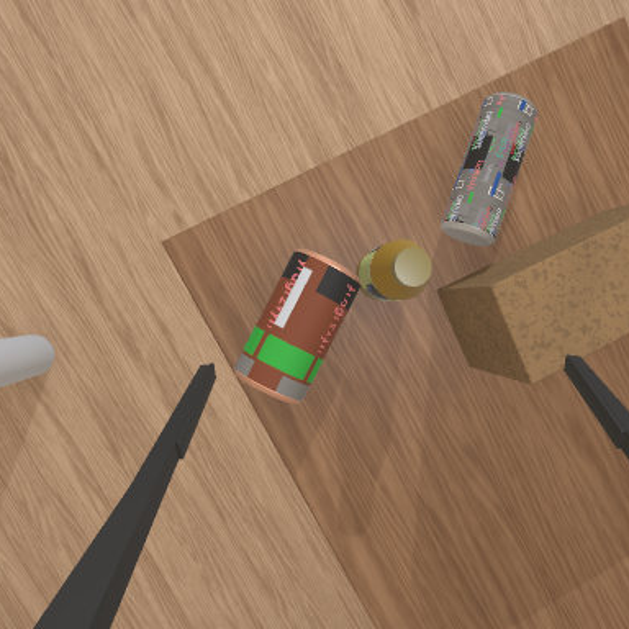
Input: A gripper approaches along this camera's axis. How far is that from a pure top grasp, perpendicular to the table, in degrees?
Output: 6°
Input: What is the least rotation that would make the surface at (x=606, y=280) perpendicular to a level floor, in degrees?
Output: 90°
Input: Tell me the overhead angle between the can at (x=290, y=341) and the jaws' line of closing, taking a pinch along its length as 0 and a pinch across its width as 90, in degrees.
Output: 61°
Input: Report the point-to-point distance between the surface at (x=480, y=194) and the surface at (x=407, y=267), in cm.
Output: 12.2 cm
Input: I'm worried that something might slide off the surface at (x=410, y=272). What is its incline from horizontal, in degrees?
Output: 1°
